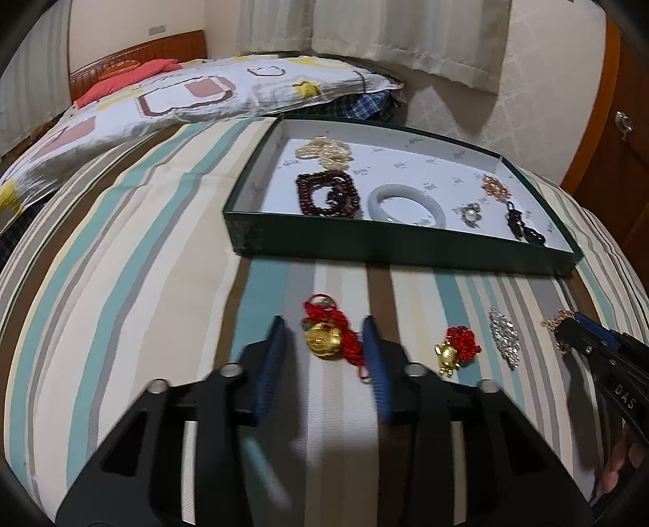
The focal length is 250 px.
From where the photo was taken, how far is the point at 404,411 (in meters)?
0.062

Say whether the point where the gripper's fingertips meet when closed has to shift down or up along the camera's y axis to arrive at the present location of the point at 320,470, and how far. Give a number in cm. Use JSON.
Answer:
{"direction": "down", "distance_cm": 5.8}

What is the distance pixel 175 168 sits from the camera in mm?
231

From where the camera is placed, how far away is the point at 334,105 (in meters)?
0.698

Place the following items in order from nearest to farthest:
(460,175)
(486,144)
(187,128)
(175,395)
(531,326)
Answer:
(175,395)
(531,326)
(460,175)
(187,128)
(486,144)

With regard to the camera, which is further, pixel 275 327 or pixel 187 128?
pixel 187 128

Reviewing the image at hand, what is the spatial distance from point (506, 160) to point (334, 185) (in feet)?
0.931

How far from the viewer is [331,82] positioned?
62.8cm

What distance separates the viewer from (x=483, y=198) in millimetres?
246

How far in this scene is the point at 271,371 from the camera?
0.275 ft

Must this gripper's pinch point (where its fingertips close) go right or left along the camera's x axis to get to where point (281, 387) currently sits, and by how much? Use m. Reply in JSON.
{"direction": "left", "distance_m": 0.020}

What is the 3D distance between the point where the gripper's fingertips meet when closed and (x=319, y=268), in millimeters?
40

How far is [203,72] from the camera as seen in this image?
61.0cm

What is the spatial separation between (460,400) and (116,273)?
0.214m

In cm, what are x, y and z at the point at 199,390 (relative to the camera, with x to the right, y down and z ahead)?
(-3.9, 4.0, 6.3)

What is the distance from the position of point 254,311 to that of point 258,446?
7.3 cm

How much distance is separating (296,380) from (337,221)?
0.085 metres

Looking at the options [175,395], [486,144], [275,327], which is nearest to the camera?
[175,395]

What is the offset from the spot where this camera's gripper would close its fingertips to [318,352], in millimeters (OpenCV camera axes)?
(-3, 10, -12)

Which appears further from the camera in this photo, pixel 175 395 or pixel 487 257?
pixel 487 257

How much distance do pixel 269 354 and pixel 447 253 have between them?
12.8 centimetres

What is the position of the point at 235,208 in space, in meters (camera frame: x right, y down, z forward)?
(-0.057, -0.034, 0.152)

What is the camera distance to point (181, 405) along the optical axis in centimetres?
6.0

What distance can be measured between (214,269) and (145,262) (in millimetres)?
59

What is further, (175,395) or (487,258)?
(487,258)

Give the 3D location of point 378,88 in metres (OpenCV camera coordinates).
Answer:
(0.194, -0.625, 0.730)

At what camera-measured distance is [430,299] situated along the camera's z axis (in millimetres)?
148
